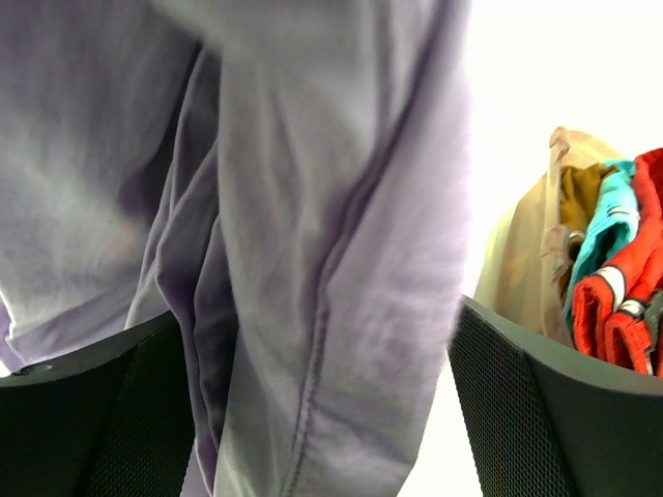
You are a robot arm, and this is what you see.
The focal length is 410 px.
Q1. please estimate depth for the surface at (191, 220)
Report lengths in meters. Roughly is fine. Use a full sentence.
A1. From the lens, the surface at (191, 220) is about 0.11 m away.

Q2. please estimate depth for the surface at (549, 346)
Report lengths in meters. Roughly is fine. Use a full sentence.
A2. From the lens, the surface at (549, 346) is about 0.10 m away.

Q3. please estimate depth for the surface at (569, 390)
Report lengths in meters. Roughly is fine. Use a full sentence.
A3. From the lens, the surface at (569, 390) is about 0.07 m away.

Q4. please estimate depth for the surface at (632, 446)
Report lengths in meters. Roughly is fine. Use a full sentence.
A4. From the lens, the surface at (632, 446) is about 0.06 m away.

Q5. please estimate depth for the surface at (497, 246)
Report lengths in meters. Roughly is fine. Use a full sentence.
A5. From the lens, the surface at (497, 246) is about 0.45 m away.

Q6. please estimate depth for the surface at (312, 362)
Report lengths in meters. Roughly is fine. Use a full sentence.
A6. From the lens, the surface at (312, 362) is about 0.08 m away.

